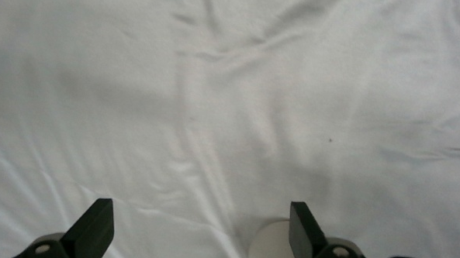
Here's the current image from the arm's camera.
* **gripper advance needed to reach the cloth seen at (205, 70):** 17 cm.
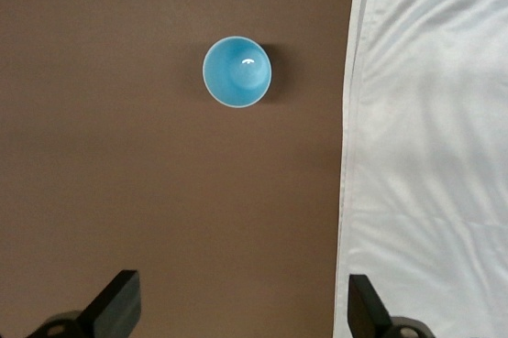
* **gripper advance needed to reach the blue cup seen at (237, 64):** 31 cm.
